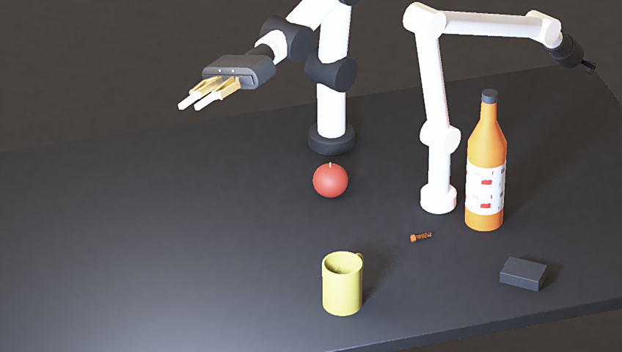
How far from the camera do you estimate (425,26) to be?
348.2cm

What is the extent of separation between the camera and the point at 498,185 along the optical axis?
144.54 inches

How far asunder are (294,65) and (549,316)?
216.4 centimetres

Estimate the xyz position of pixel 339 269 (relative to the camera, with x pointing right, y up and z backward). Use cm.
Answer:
(5.5, -17.7, -353.4)

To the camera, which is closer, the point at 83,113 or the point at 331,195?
the point at 331,195

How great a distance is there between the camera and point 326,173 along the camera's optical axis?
3791mm

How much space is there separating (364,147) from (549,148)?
0.395m

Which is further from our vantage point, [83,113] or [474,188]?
[83,113]

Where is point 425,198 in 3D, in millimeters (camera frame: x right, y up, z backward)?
(232, -45, -3766)

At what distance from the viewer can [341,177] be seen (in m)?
3.794

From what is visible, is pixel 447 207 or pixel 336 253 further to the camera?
pixel 447 207

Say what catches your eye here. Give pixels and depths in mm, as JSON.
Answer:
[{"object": "box", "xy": [524, 273], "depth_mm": 3566}]

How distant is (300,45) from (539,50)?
1.974 metres

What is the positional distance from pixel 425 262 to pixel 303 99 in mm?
1799

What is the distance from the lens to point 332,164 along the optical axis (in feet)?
12.508

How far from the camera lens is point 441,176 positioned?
3738mm

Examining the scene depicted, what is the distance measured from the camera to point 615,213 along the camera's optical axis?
3769 mm

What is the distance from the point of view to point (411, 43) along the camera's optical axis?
221.89 inches
